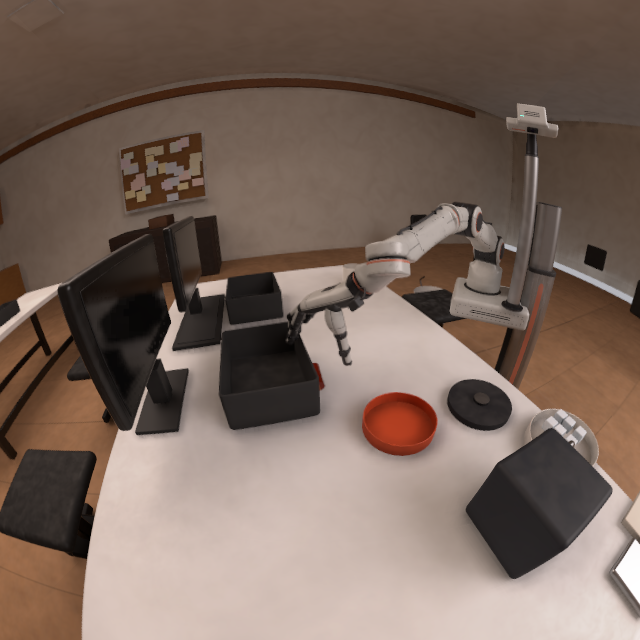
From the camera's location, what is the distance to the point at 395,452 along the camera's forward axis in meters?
0.525

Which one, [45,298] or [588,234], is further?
[588,234]

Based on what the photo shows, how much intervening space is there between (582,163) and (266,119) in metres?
6.876

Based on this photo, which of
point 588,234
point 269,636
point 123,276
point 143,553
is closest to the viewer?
point 269,636

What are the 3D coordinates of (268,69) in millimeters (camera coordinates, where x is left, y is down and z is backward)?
(906, -4405, -3552)

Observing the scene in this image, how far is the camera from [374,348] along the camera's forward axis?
2.966 ft

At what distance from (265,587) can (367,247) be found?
62.5 cm

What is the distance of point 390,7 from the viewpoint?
170.8 centimetres

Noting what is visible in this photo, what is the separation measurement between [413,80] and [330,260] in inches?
161.81

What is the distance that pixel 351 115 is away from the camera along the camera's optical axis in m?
4.450

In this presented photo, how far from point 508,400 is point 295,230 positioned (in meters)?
5.083

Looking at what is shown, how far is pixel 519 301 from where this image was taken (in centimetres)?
86.7

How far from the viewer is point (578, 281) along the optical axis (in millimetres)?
3936

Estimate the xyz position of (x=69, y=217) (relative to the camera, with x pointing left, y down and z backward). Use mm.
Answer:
(4867, -1992, -3722)

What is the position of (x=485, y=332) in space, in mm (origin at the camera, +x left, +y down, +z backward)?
(-1591, 120, -2405)

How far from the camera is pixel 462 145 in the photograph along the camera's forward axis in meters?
5.210

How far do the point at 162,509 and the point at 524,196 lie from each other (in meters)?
1.299

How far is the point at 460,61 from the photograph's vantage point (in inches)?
108.55

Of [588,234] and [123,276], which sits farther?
[588,234]

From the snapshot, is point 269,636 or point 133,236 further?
point 133,236

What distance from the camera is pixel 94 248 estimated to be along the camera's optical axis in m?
4.167

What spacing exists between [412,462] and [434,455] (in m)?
0.053

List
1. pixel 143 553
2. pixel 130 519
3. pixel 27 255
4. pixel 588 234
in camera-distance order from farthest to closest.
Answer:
pixel 588 234 → pixel 27 255 → pixel 130 519 → pixel 143 553
